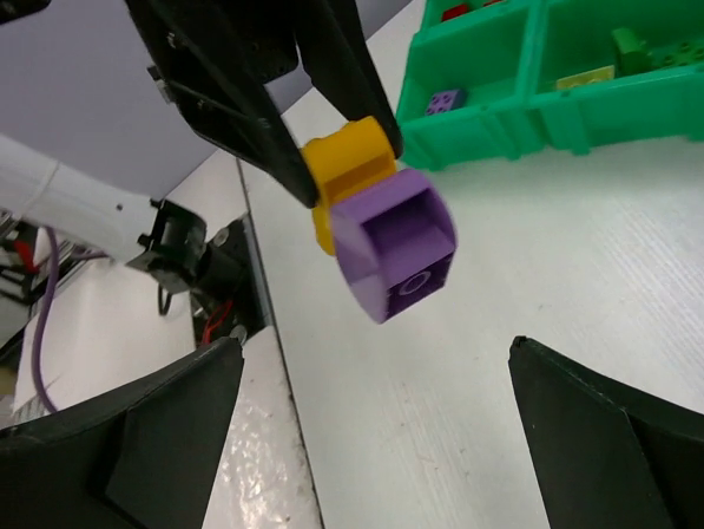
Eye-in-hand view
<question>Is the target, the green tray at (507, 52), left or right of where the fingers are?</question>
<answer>The lateral correction needed for the green tray at (507, 52) is to the right.</answer>
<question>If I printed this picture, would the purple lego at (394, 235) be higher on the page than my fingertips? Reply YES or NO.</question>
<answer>YES.</answer>
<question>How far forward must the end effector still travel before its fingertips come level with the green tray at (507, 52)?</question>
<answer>Along the tool axis, the green tray at (507, 52) sits beyond the tool tip by 16 in.</answer>
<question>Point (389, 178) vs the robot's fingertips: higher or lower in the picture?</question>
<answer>In the picture, point (389, 178) appears higher than the robot's fingertips.</answer>
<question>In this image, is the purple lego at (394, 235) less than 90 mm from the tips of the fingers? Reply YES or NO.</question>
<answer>YES</answer>
